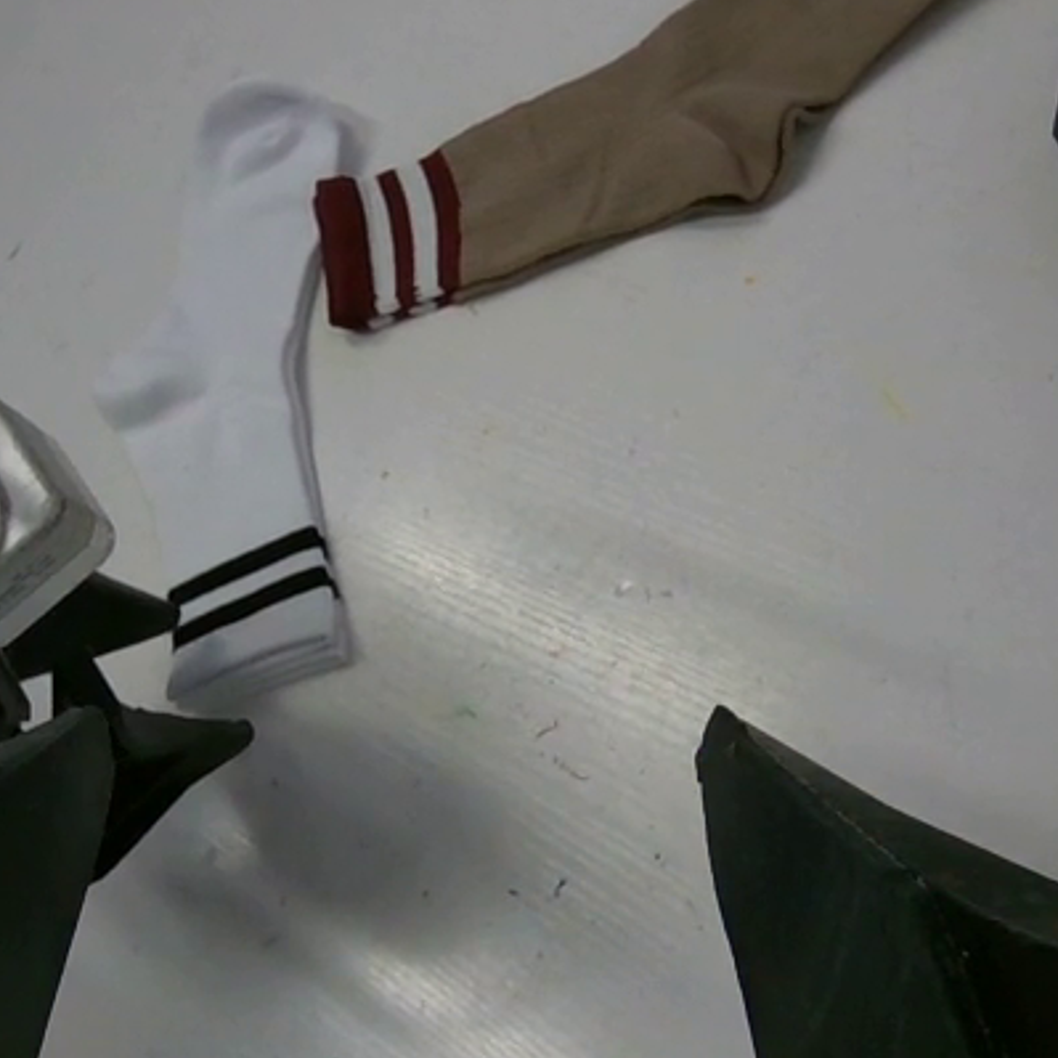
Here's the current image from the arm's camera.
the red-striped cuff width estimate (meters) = 0.057
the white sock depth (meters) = 0.462
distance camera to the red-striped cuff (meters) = 0.435
